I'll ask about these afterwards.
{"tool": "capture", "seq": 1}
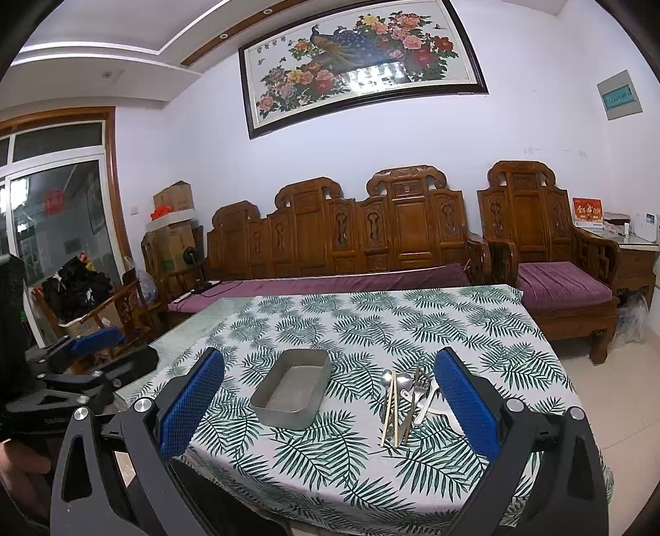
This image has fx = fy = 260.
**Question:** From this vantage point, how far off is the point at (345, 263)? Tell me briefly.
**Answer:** The point at (345, 263) is at a depth of 173 centimeters.

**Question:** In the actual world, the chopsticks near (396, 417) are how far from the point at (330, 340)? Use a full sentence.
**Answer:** The 3D distance between the chopsticks near (396, 417) and the point at (330, 340) comes to 36 centimeters.

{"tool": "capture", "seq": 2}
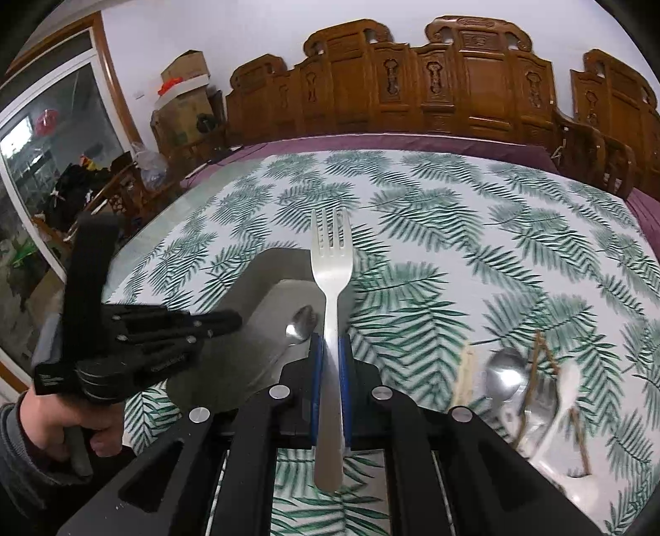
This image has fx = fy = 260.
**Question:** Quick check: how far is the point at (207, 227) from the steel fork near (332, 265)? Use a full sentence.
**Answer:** The estimated distance from the steel fork near (332, 265) to the point at (207, 227) is 48 centimeters.

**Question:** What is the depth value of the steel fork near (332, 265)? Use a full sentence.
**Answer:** In this image, the depth of the steel fork near (332, 265) is roughly 15 centimeters.

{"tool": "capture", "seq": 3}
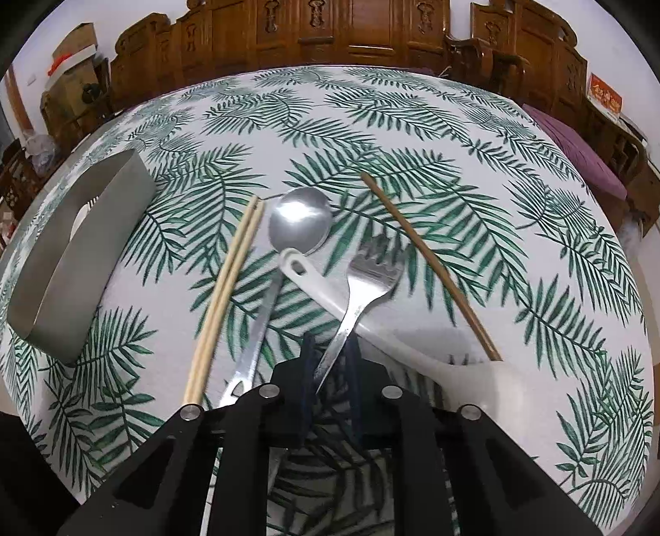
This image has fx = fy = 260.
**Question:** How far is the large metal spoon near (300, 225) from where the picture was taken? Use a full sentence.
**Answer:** In this image, the depth of the large metal spoon near (300, 225) is roughly 15 centimeters.

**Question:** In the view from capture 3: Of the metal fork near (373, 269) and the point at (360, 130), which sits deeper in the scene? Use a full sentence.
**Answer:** Between the metal fork near (373, 269) and the point at (360, 130), the one lying at greater depth is the point at (360, 130).

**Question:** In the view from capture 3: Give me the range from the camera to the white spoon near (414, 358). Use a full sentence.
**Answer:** The distance from the camera to the white spoon near (414, 358) is 12 centimeters.

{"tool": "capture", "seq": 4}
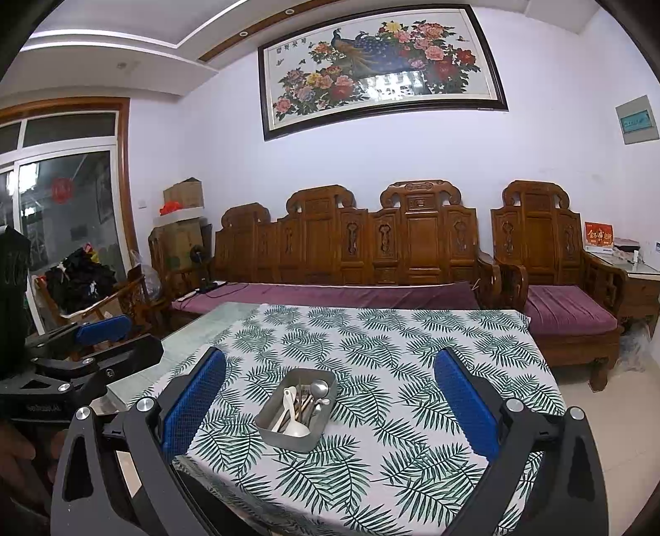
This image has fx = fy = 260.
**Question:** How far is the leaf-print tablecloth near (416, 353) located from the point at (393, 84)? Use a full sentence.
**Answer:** Between the leaf-print tablecloth near (416, 353) and the point at (393, 84), the distance is 168 centimeters.

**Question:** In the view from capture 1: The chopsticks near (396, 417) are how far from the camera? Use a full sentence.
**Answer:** The range from the camera to the chopsticks near (396, 417) is 39 centimeters.

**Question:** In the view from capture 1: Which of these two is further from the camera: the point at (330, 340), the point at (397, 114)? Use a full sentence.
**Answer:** In terms of distance to the camera, between the point at (330, 340) and the point at (397, 114) the larger belongs to the point at (397, 114).

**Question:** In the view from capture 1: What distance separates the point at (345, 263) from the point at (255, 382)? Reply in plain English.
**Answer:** Straight-line distance, the point at (345, 263) to the point at (255, 382): 123 centimeters.

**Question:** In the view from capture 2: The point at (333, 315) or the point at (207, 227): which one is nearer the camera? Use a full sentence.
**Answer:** Out of the point at (333, 315) and the point at (207, 227), closest to the camera is the point at (333, 315).

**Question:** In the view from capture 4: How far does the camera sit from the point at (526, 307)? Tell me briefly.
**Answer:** The point at (526, 307) sits 95 centimeters from the camera.

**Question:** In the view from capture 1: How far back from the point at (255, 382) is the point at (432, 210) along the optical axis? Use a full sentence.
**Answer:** Measured from the camera, the point at (432, 210) sits behind the point at (255, 382) by 93 centimeters.

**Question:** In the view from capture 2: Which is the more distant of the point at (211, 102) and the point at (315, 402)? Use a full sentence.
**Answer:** Comparing the point at (315, 402) and the point at (211, 102), the more distant object is the point at (211, 102).

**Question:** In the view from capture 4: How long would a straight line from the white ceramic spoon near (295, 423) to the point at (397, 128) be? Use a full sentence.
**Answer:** The vector from the white ceramic spoon near (295, 423) to the point at (397, 128) has a length of 170 centimeters.

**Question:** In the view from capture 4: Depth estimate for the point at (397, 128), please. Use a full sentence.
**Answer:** The photo places the point at (397, 128) at a depth of 149 centimeters.

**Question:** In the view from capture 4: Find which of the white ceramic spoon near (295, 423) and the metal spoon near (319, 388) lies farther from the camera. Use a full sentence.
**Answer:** Between the metal spoon near (319, 388) and the white ceramic spoon near (295, 423), the one that lies farther from the camera is the metal spoon.

